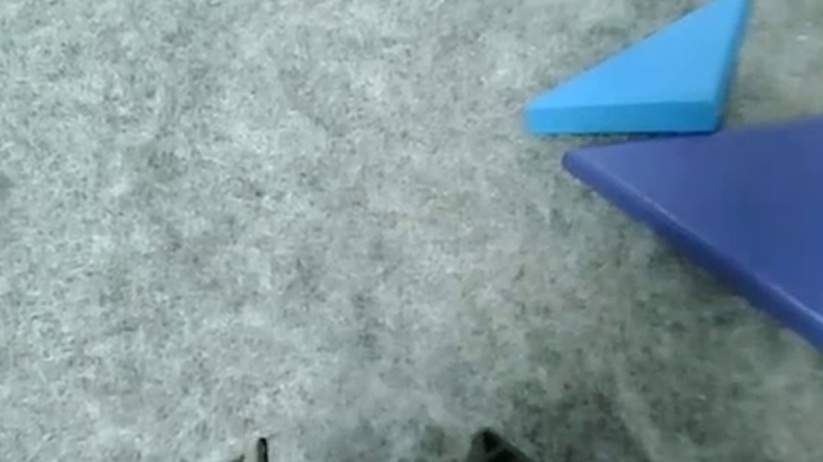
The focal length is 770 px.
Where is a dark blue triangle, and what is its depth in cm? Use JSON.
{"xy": [761, 203], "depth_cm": 13.5}
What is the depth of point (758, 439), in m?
0.142
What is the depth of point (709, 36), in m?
0.138
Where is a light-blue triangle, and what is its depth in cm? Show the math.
Pixel: (668, 83)
Edges: (631, 46), (679, 131)
Apparent size = √((679 - 631)² + (131 - 46)²) = 98 px
True size ≈ 1.8 cm
Depth = focal length · true size / apparent size = 770 · 1.8 / 98 = 14.1 cm
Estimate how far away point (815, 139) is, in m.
0.135
